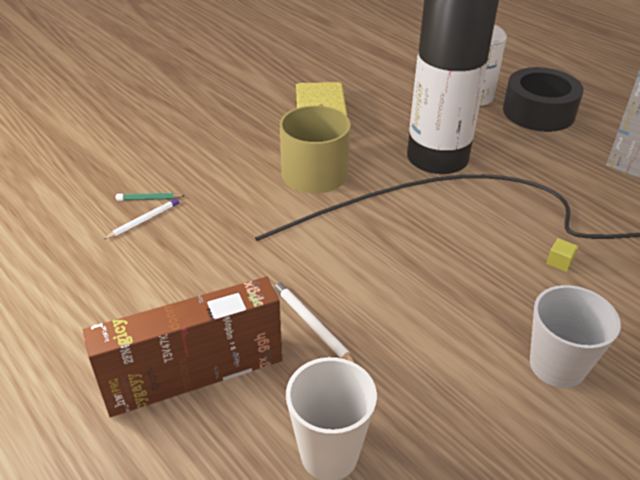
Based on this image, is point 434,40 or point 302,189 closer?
point 434,40

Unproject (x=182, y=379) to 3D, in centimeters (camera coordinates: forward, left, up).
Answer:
(64.9, 13.1, -13.3)

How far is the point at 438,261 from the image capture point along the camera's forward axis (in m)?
0.805

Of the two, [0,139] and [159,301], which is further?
[0,139]

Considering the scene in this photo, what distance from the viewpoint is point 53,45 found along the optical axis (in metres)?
1.212

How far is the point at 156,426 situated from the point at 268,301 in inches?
6.20

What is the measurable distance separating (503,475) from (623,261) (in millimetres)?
339

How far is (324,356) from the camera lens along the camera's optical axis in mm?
699

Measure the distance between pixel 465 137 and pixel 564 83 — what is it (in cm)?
25.0

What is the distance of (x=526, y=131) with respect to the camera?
1015 mm

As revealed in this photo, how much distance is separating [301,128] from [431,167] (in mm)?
185

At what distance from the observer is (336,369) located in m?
0.584

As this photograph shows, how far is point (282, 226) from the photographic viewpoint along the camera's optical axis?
0.841 meters

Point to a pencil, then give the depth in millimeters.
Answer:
(143,218), 849 millimeters

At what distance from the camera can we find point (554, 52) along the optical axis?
1.206 m

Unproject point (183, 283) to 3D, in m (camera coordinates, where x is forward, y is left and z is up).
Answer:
(0.775, 0.155, -0.050)

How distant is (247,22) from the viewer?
1.289 metres

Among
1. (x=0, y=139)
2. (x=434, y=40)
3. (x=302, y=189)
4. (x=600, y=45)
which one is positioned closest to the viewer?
(x=434, y=40)
